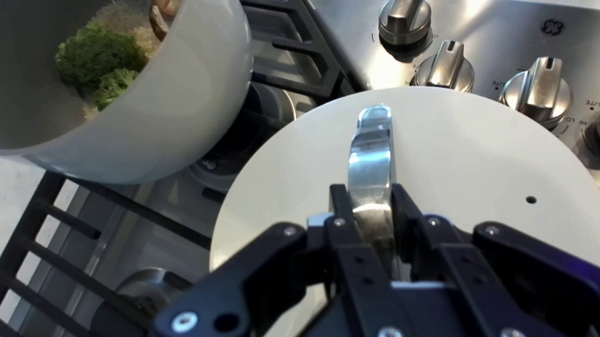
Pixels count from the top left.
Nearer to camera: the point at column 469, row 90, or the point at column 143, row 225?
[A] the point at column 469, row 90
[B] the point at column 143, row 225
[A]
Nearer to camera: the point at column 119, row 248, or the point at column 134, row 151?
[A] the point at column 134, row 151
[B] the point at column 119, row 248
[A]
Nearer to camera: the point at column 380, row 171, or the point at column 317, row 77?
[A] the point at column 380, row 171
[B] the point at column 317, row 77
[A]
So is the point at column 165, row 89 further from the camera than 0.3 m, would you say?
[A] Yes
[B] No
[B]
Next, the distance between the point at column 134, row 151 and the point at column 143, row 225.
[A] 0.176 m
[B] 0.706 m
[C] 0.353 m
[A]
